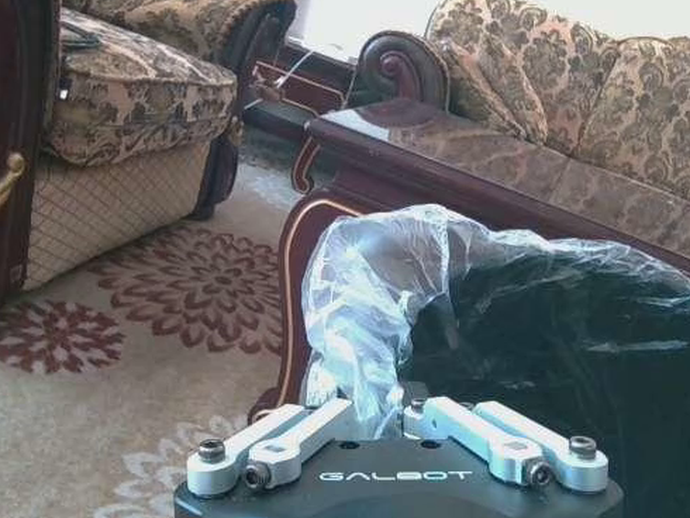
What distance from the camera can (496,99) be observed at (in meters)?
1.84

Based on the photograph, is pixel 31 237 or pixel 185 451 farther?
pixel 31 237

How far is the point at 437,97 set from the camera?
1796 millimetres

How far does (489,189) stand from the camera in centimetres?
64.2

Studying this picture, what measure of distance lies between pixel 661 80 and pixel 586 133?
1.083ft

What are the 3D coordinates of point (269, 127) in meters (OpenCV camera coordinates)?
(-0.379, -0.662, 2.809)

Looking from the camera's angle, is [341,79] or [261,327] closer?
[261,327]

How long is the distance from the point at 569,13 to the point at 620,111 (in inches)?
21.20

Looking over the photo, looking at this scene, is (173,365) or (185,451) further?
(173,365)

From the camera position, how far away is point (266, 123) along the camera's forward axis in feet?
9.20

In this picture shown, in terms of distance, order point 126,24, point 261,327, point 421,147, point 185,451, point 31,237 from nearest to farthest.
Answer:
point 421,147 → point 185,451 → point 31,237 → point 261,327 → point 126,24

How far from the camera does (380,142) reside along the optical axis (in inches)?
26.12

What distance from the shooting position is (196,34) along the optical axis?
1.26 m

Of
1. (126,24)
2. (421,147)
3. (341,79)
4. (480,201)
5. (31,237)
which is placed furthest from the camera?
(341,79)

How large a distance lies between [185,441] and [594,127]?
6.668ft

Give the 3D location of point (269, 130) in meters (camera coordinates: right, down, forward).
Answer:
(-0.379, -0.648, 2.807)

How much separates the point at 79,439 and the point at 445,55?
5.130 ft

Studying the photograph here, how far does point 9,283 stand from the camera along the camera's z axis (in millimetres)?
879

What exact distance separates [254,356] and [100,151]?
1.488 feet

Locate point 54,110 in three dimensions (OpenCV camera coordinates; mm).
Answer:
(-426, -217, 813)

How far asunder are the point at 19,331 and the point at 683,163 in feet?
7.56

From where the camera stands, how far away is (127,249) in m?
1.27

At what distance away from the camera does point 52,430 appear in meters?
0.76
